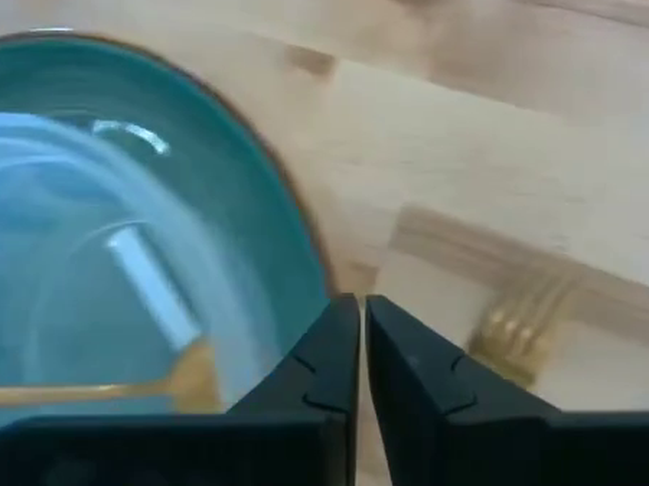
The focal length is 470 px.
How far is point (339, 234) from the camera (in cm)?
17.8
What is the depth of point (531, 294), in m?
0.161
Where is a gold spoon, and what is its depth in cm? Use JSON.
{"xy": [191, 381], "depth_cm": 18.2}
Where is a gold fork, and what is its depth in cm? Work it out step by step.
Location: (511, 341)
Opposite edges: (497, 299), (554, 333)
Span in pixels = √((554 − 497)² + (333 − 299)²) = 66 px
Physical span ≈ 2.2 cm
Distance from the camera = focal length × physical span ÷ span in pixels = 470 × 2.2 ÷ 66 = 15.7 cm
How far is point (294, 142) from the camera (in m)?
0.184
